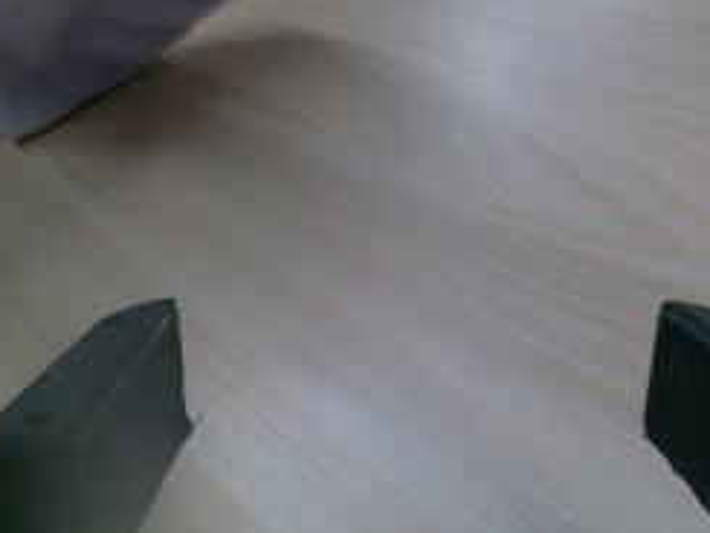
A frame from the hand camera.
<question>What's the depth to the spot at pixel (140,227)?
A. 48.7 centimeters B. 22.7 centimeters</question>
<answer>B</answer>
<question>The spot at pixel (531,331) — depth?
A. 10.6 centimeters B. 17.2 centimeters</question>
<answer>B</answer>
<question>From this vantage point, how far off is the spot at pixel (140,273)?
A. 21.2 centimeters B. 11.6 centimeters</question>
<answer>A</answer>
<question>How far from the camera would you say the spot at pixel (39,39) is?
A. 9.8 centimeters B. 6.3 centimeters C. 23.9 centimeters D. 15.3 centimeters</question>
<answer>C</answer>
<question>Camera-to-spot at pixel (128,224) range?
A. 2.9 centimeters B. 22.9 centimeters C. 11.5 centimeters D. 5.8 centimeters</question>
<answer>B</answer>
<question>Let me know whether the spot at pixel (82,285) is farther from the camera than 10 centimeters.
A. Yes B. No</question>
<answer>A</answer>
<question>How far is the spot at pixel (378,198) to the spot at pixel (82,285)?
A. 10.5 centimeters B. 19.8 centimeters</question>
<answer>A</answer>
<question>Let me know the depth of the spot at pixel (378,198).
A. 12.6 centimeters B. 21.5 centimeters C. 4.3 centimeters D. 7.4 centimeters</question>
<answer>B</answer>
